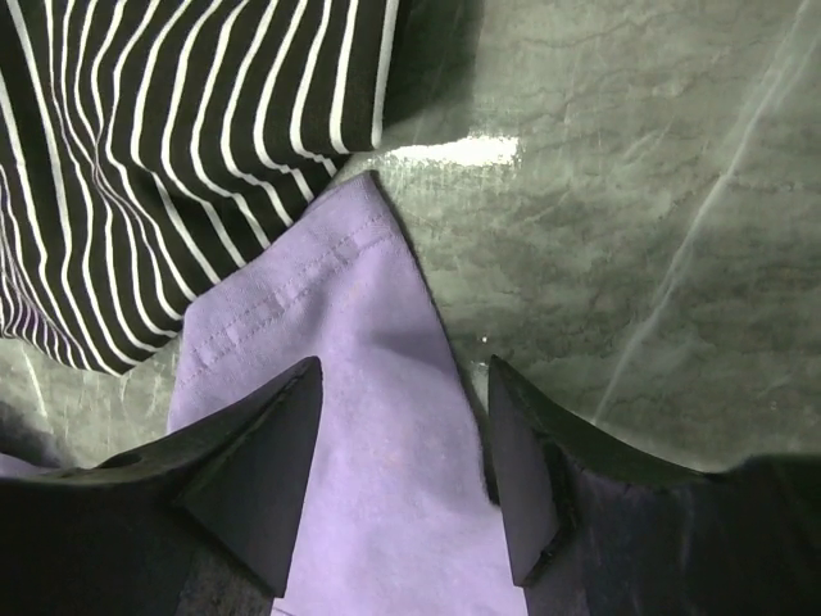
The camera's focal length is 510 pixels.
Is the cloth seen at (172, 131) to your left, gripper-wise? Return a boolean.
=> True
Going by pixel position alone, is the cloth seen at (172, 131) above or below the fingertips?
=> Above
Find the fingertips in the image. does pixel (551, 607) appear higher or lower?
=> Lower
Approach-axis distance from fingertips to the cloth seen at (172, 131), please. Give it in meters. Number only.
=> 0.033
